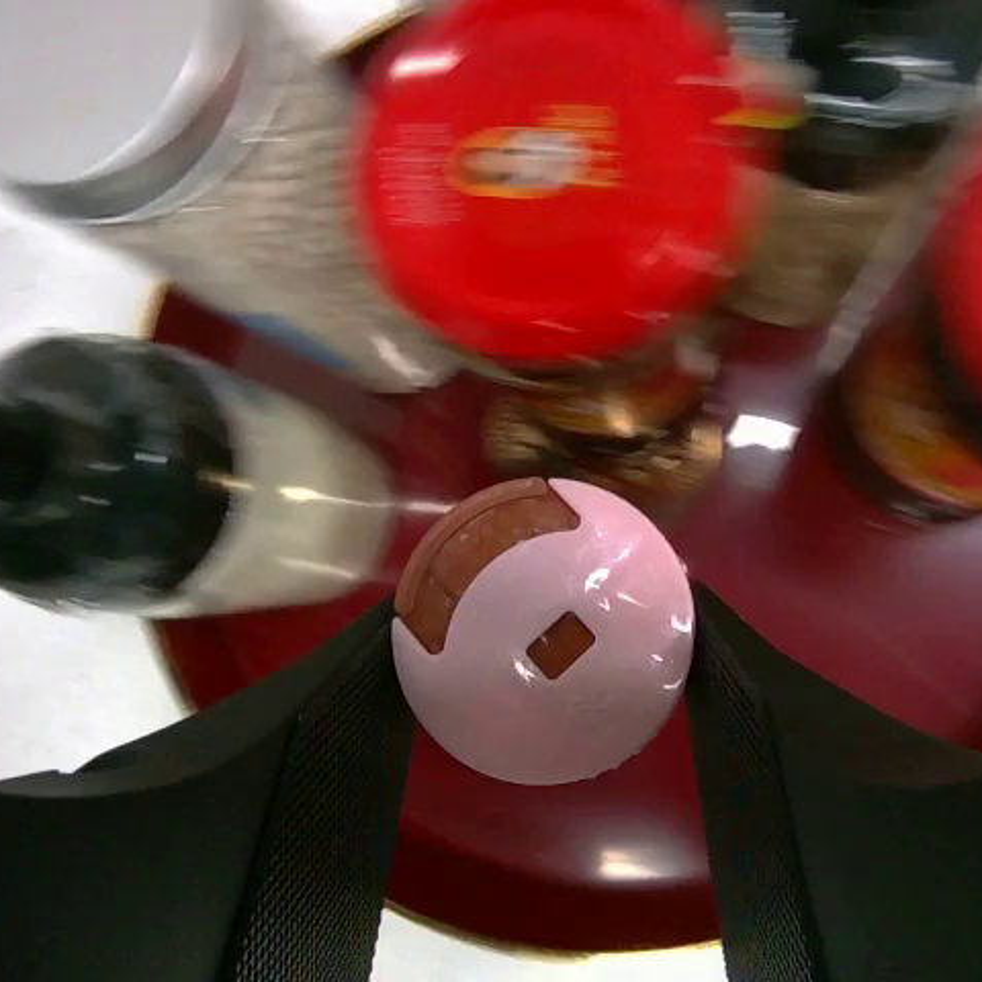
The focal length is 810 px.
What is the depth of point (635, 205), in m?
0.123
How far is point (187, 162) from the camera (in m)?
0.130
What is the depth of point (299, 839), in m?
0.080
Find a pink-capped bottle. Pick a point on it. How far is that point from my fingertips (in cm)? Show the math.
Where the fingertips would meet: at (551, 602), depth: about 14.9 cm
Pink-capped bottle: at (541, 627), depth: about 11.7 cm
Ahead = object depth - fingertip depth = 11.7 - 14.9 = -3.2 cm
Right of the fingertips: about 0.0 cm
Down from the fingertips: about -0.1 cm
Total distance = sqrt(ahead^2 + right^2 + down^2) = sqrt((-3.2)^2 + 0.0^2 + (-0.1)^2) = 3.2 cm
